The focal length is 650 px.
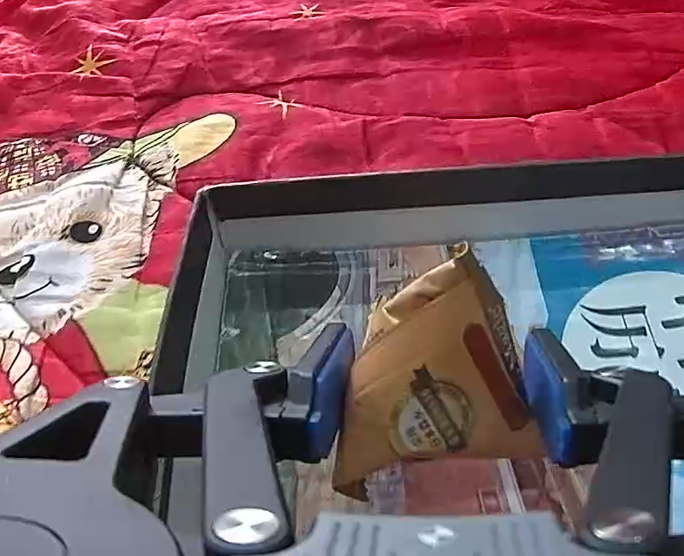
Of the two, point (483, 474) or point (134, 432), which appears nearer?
point (134, 432)

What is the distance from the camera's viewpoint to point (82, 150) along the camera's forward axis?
0.965 feet

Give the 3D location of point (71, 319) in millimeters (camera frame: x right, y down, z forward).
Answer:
(-101, 18, 227)

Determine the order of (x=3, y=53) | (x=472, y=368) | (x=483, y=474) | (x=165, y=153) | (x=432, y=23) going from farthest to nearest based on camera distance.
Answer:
(x=3, y=53) > (x=432, y=23) > (x=165, y=153) > (x=483, y=474) > (x=472, y=368)

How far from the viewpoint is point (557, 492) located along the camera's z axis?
0.163 metres

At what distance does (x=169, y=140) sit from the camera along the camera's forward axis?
0.295 m

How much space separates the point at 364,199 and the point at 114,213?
11.6 centimetres

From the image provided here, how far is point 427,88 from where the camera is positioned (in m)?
0.305

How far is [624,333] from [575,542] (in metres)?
0.148

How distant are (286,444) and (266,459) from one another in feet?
0.088

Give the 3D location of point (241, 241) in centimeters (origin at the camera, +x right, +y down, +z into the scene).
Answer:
(-3.5, -1.2, 22.2)

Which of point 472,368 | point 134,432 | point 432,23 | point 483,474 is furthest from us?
point 432,23

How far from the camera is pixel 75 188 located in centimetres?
27.3

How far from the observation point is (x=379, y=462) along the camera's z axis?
130mm

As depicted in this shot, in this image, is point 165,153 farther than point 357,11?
No

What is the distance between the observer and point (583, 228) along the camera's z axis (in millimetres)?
219

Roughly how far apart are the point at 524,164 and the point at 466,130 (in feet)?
0.262

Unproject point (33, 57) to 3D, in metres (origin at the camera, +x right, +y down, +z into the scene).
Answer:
(-0.199, -0.129, 0.358)

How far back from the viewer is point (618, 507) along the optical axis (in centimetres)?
6.5

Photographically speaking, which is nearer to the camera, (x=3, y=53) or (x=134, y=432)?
(x=134, y=432)

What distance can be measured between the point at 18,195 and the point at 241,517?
257 mm

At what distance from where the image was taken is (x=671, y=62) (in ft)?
1.009

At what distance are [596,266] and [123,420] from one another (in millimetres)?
171
